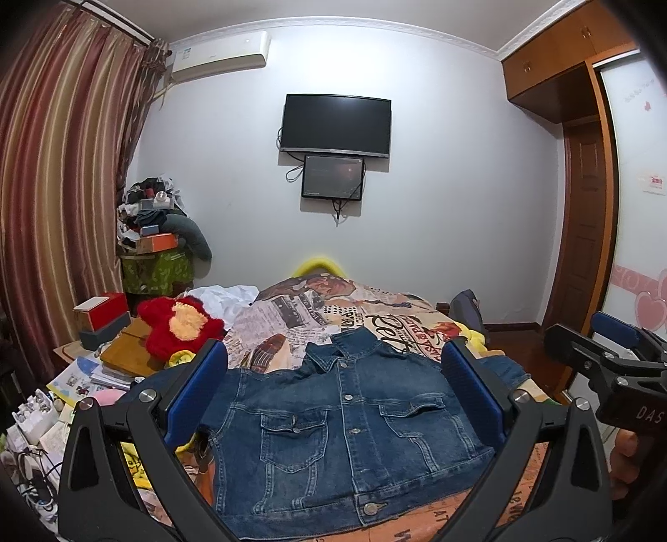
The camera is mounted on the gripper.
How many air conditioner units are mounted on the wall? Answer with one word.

One

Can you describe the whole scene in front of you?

I'm looking at a bedroom with a blue denim garment laid out on a bed covered in a printed, patterned cloth. The left side is cluttered with boxes, papers and a red plush item, beside a striped curtain. On the pale far wall there are dark screen-like panels and an air conditioner, and there is wooden cabinetry on the right.

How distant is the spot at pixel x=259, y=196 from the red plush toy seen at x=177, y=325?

Around 51.2 in.

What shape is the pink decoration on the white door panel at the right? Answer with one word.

Heart

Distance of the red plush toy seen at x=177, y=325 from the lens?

Around 25.4 in.

